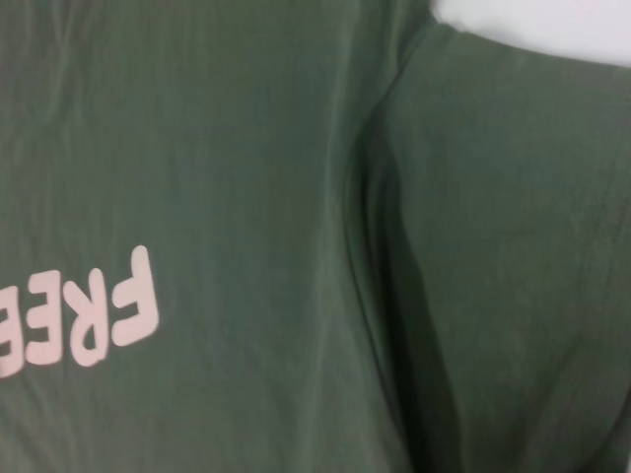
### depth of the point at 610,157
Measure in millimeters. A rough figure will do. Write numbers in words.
One hundred eighty-eight millimetres

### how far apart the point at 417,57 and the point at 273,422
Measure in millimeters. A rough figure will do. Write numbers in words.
One hundred fifty-six millimetres

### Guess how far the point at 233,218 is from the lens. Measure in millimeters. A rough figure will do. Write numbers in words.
Two hundred seventy-three millimetres

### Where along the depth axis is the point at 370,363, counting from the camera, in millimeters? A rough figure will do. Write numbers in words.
Two hundred twenty-four millimetres

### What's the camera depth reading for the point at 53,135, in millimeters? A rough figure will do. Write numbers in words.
Three hundred sixty-two millimetres

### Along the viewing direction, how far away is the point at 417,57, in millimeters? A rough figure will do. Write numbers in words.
Two hundred twenty-seven millimetres

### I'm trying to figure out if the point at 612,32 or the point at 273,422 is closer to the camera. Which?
The point at 612,32

